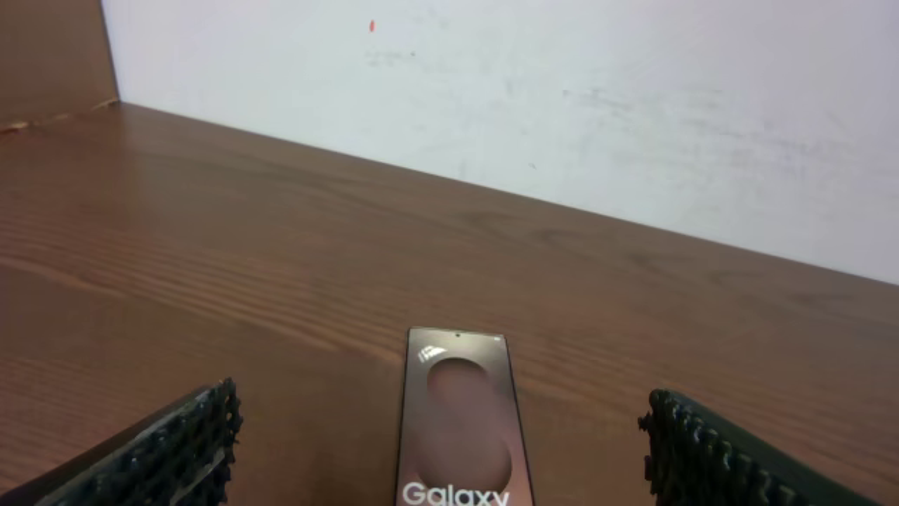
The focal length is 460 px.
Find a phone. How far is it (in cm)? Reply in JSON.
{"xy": [461, 408], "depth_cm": 29.2}
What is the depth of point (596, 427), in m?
0.310
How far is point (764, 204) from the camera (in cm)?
58.2
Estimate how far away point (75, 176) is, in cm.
45.4
